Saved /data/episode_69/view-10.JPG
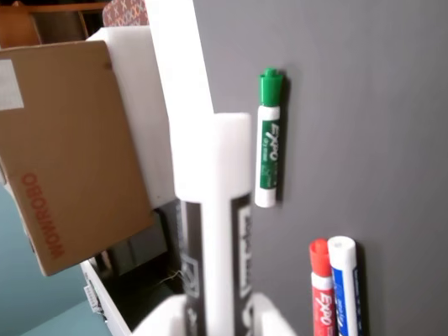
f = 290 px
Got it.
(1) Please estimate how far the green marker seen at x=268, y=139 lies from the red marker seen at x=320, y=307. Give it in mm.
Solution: about 145 millimeters
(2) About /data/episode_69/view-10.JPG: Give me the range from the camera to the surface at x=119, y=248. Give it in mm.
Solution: about 2926 millimeters
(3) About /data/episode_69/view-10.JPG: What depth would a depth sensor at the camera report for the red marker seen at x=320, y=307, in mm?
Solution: about 244 millimeters
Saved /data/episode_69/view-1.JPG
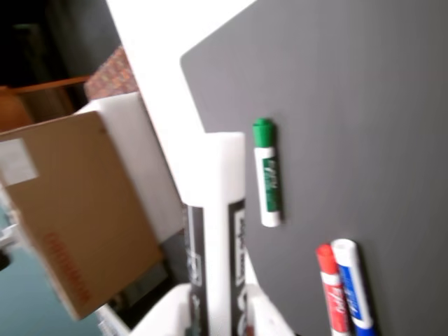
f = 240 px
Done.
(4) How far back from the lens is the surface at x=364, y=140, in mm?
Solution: about 190 millimeters
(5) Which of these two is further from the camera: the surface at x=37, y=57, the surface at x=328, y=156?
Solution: the surface at x=37, y=57
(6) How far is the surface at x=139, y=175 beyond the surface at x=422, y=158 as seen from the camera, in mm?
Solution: about 483 millimeters
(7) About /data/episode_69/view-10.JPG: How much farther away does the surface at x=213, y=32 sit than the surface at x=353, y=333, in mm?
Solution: about 53 millimeters
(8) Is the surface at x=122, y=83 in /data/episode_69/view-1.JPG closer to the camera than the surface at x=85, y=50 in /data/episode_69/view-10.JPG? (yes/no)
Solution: no
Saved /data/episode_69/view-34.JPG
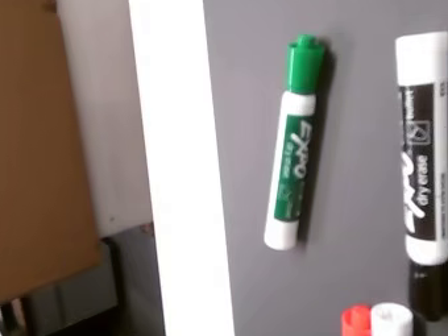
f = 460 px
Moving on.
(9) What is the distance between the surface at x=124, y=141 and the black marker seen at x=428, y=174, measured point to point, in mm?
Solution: about 563 millimeters
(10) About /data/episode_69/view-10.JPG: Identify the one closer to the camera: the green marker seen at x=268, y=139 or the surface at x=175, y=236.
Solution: the green marker seen at x=268, y=139
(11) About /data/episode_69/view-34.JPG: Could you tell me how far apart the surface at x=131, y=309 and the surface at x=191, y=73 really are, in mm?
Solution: about 2666 millimeters
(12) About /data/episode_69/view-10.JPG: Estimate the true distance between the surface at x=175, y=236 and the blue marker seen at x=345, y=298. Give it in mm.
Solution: about 2690 millimeters
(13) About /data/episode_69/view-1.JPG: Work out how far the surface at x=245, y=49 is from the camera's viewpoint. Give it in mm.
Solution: about 231 millimeters
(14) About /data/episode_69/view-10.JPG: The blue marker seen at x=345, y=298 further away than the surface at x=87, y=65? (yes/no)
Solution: no
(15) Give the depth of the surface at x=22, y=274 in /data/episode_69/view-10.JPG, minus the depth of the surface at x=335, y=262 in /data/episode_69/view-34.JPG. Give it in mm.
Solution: 2686 millimeters
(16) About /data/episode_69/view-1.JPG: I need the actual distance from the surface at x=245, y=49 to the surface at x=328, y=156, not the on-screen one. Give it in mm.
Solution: about 127 millimeters
